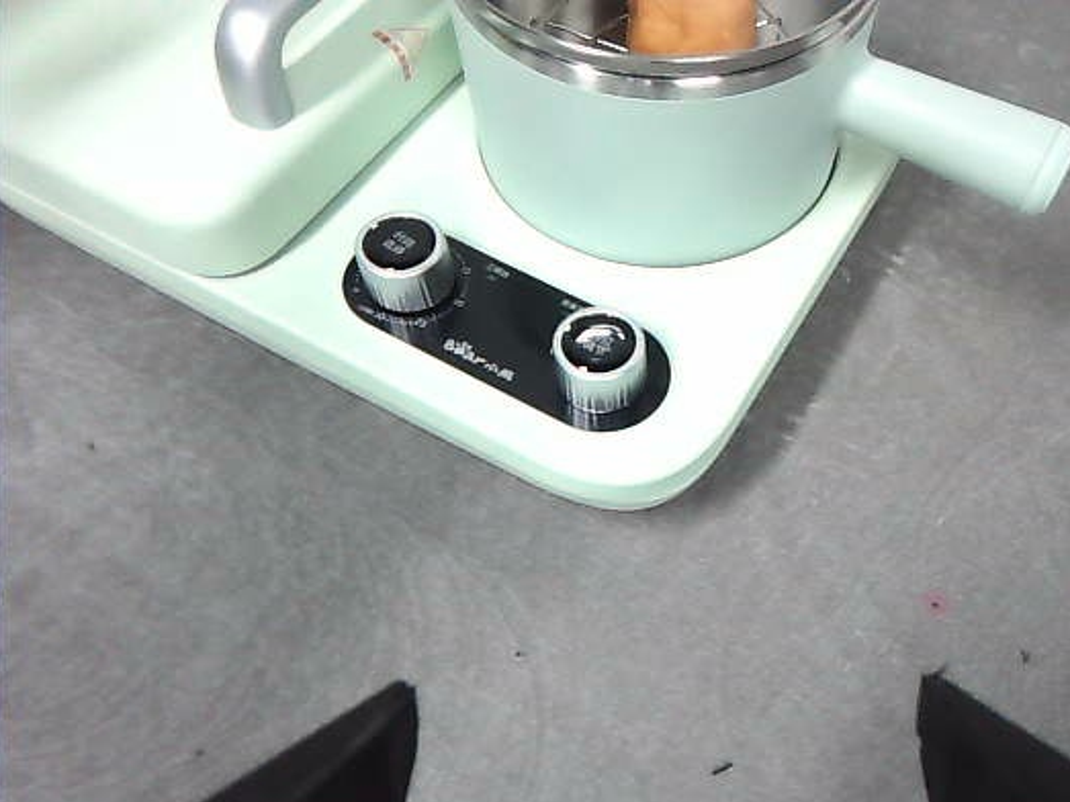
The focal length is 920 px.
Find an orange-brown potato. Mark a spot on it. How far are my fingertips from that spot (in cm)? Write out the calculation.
Where the fingertips would meet: at (674, 709), depth ≈ 12.3 cm
Orange-brown potato: at (721, 31), depth ≈ 32.3 cm
Ahead = object depth - fingertip depth = 32.3 - 12.3 = 20.0 cm
Right of the fingertips ≈ 1.8 cm
Down from the fingertips ≈ -18.9 cm
Distance = sqrt(ahead^2 + right^2 + down^2) = sqrt(20.0^2 + 1.8^2 + (-18.9)^2) = 27.6 cm
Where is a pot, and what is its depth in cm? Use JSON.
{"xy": [653, 162], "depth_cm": 31.8}
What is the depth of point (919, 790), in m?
0.328
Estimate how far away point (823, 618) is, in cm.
35.7
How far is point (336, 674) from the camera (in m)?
0.341
